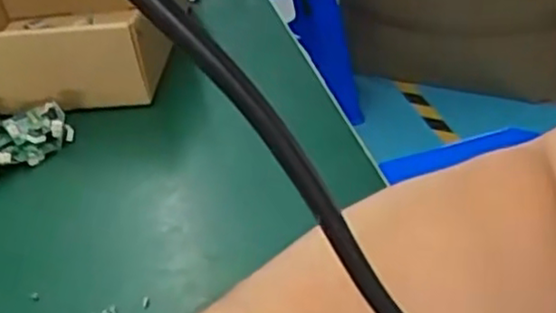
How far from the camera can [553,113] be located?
188.7 cm

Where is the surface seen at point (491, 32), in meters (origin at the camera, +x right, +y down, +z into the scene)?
(0.538, -0.314, 1.736)

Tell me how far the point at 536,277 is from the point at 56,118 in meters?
0.380

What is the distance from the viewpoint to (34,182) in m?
0.515

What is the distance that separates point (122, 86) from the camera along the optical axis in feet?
1.828

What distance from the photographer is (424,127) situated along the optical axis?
6.359 ft

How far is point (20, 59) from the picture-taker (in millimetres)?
542

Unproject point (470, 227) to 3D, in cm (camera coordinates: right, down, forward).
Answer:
(7.6, 2.8, 27.2)

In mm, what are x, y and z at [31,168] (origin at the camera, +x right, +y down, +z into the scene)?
(-178, 9, 515)

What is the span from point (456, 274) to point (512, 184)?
57 mm

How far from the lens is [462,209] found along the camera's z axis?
0.280 meters

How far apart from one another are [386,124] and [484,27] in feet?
1.261

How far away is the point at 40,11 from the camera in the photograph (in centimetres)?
72.9

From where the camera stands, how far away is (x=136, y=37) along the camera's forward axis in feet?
1.754

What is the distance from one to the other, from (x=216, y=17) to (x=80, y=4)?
0.139 metres

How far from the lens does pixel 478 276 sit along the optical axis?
0.259 meters

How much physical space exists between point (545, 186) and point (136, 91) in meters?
0.357

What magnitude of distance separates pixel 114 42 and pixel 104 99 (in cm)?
5.3
